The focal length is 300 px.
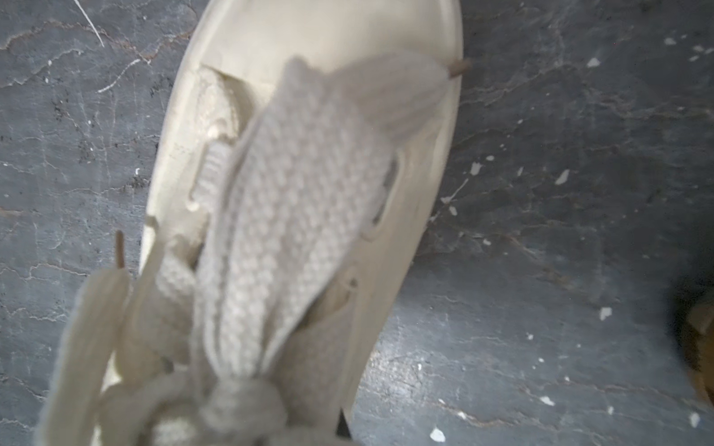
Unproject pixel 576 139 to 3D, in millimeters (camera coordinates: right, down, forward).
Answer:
(95, -34, 150)

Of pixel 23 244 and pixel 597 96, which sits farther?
pixel 23 244

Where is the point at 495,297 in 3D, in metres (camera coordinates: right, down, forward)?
(0.067, 0.035, 0.157)

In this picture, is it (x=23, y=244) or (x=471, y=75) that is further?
(x=23, y=244)

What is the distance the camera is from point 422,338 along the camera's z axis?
0.161 m

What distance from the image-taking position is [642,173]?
0.150 metres

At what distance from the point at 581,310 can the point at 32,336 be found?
33.2 cm

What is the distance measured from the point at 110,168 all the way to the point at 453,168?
7.59 inches

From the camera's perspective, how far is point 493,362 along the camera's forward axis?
16.0 centimetres

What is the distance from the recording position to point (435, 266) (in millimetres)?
158

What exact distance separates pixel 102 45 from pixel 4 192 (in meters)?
0.115

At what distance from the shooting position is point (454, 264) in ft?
0.516

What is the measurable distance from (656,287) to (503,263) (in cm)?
6.4

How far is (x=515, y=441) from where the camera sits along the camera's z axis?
0.533ft

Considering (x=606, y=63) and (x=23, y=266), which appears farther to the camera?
(x=23, y=266)

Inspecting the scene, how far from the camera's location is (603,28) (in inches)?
5.76

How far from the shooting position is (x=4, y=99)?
16.4 cm

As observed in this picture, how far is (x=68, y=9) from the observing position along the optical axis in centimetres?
15.8

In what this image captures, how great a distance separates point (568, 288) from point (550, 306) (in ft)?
0.037

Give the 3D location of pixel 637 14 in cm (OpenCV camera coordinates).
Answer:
(11.3, -7.9, 14.5)

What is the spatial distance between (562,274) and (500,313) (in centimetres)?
3.2
